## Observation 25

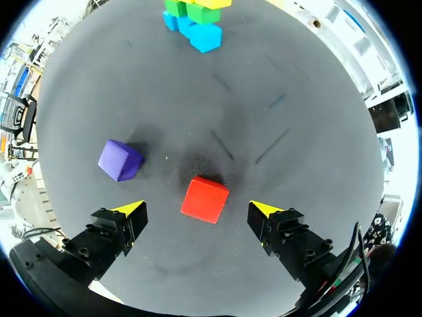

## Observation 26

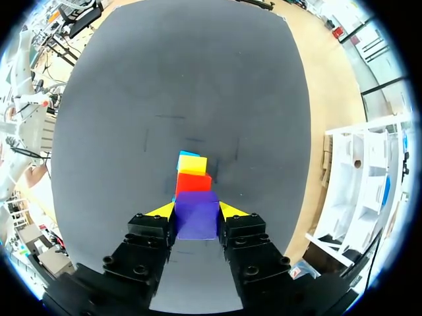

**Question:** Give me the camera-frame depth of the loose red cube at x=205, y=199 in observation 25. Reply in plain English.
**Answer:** From where the picture was taken, the loose red cube at x=205, y=199 in observation 25 is about 10.2 cm away.

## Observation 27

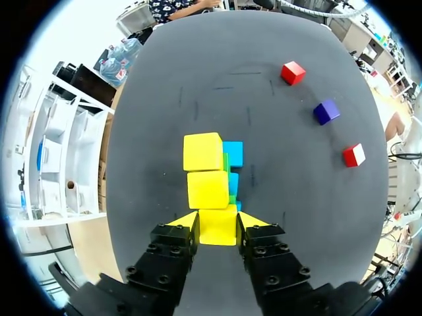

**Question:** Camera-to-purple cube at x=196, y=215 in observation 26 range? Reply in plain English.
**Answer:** The purple cube at x=196, y=215 in observation 26 is at a depth of 8.3 cm.

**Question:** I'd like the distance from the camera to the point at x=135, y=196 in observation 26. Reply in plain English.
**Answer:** The camera is separated from the point at x=135, y=196 in observation 26 by 23.2 cm.

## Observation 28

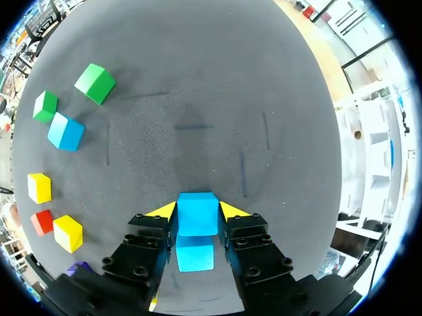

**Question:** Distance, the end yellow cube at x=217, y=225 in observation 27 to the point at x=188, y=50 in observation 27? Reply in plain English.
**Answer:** The segment joining the end yellow cube at x=217, y=225 in observation 27 and the point at x=188, y=50 in observation 27 has a length of 35.0 cm.

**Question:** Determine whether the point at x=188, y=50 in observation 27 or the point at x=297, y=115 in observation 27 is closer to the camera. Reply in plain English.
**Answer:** Between the point at x=188, y=50 in observation 27 and the point at x=297, y=115 in observation 27, the one that comes first in depth is the point at x=297, y=115 in observation 27.

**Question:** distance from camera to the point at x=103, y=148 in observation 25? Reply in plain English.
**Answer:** Looking through the camera, the point at x=103, y=148 in observation 25 is about 13.4 cm away.

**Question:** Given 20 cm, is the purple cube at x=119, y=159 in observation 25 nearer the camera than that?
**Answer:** yes

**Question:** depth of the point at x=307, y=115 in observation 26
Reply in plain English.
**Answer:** The camera depth at the point at x=307, y=115 in observation 26 is 24.7 cm.

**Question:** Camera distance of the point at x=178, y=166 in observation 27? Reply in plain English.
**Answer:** The depth of the point at x=178, y=166 in observation 27 is 20.8 cm.

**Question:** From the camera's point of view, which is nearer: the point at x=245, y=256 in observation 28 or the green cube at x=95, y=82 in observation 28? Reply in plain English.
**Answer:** Depth-wise, of the point at x=245, y=256 in observation 28 and the green cube at x=95, y=82 in observation 28, the nearer is the point at x=245, y=256 in observation 28.

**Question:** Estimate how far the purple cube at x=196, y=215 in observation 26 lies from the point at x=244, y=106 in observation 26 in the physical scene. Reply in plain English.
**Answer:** The distance separating the point at x=244, y=106 in observation 26 and the purple cube at x=196, y=215 in observation 26 is roughly 22.0 cm.

